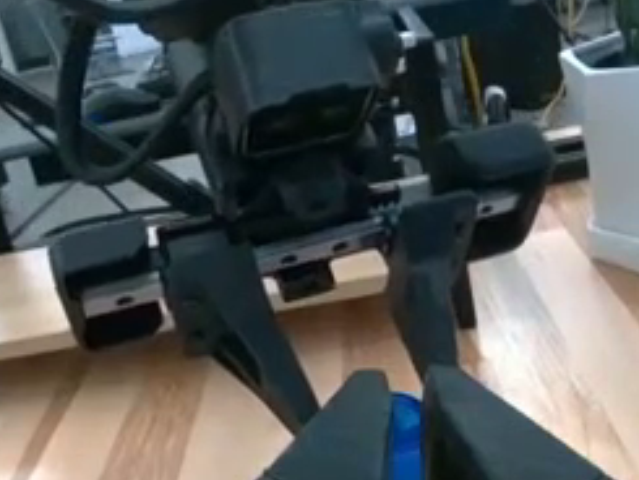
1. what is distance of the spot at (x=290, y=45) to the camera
About 26.4cm
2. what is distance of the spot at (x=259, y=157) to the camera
About 29.6cm
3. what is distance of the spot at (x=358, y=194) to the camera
About 30.9cm
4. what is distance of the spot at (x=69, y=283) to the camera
About 28.7cm
